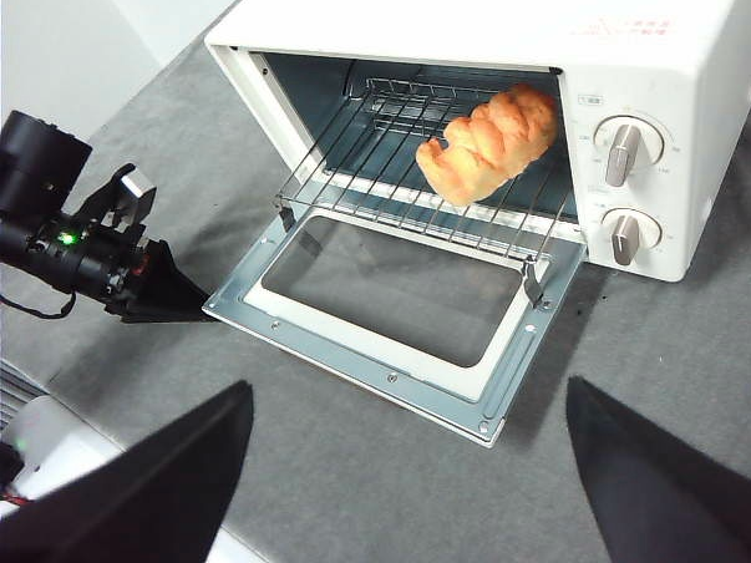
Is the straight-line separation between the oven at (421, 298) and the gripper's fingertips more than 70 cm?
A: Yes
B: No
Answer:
B: No
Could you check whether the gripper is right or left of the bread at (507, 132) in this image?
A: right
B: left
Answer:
B: left
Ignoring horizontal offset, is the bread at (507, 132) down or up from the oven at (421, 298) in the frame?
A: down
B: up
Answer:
B: up
